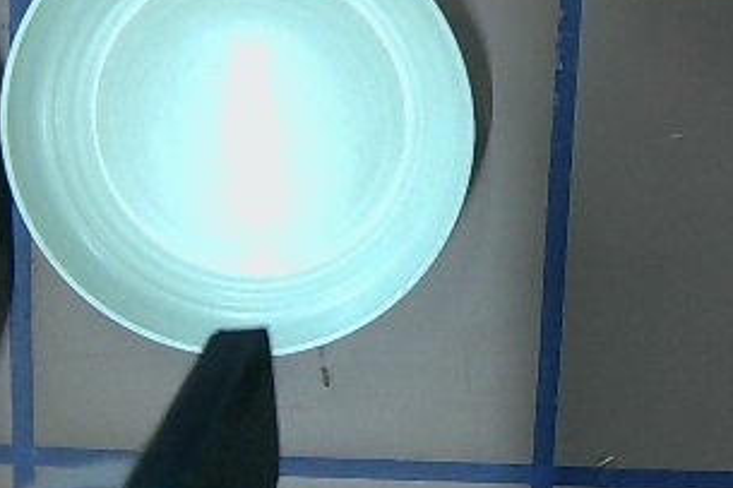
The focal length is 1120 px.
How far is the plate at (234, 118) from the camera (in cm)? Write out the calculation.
Physical size ≈ 19.3 cm
Edge pixels: (1, 122), (472, 122)
Apparent size = 472 − 1 = 471 px
Depth = focal length × physical size / apparent size = 1120 × 19.3 / 471 = 45.9 cm
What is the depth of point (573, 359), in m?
0.51
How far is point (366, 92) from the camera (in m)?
0.48
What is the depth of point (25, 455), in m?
0.51
